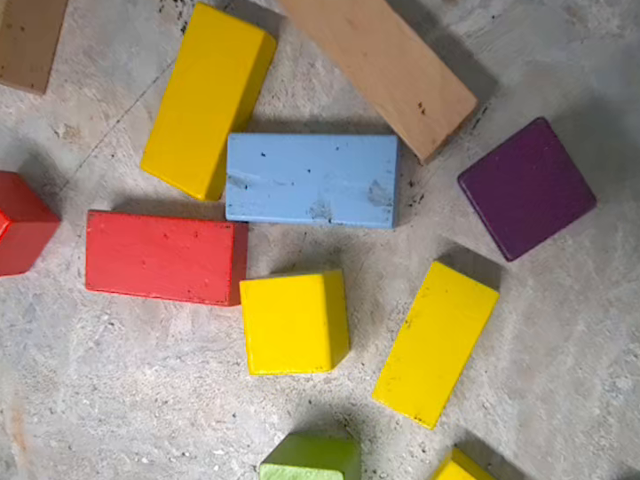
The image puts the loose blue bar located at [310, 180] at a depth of 20.9 cm.
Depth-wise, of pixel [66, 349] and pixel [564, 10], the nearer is pixel [564, 10].
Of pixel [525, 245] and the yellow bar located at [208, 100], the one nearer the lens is pixel [525, 245].
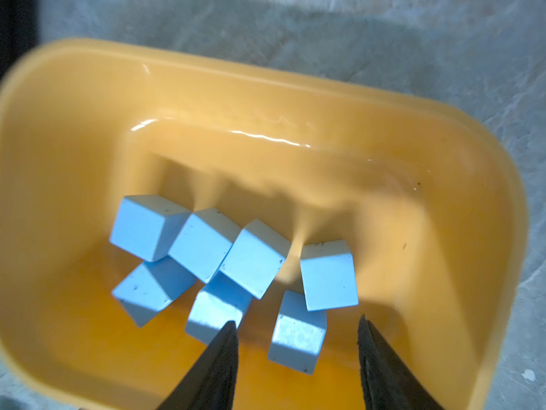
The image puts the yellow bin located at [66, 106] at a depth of 14.6 cm.
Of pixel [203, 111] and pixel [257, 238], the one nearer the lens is pixel [257, 238].
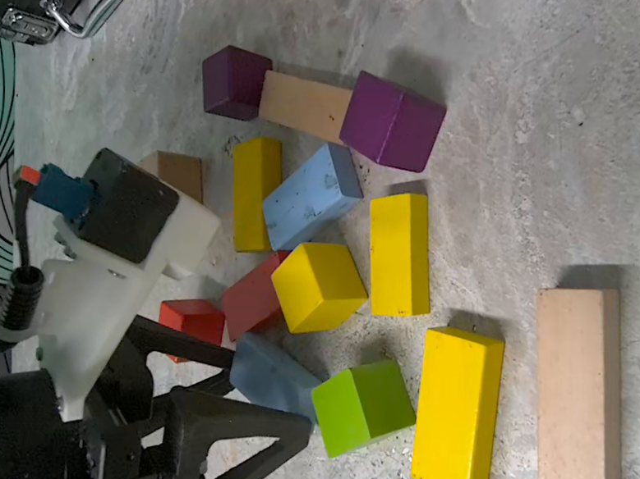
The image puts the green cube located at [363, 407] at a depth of 23.2 cm.
